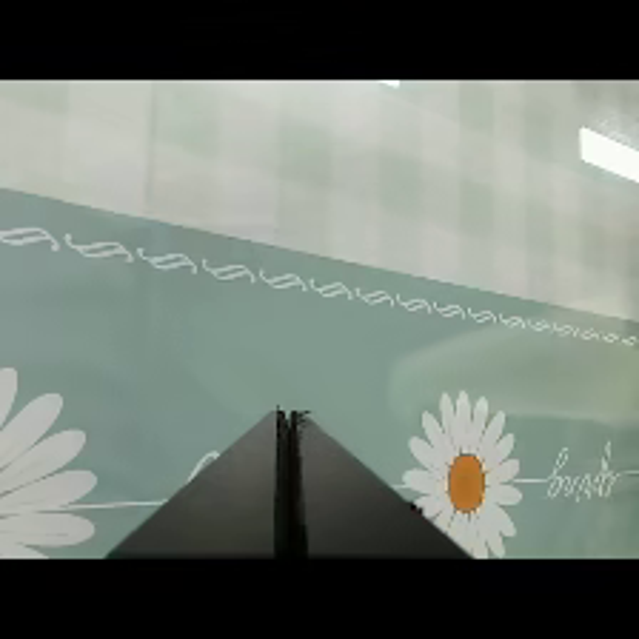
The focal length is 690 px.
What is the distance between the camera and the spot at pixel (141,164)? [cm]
It's roughly 32.7 cm from the lens.
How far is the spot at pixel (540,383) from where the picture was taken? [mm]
I'd say 513 mm.
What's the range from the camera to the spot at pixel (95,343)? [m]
I'd estimate 0.305 m.
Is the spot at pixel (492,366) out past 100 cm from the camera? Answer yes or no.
No.
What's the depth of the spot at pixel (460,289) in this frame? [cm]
Somewhere near 46.6 cm.
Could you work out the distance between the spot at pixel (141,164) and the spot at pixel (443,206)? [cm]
About 22.0 cm apart.
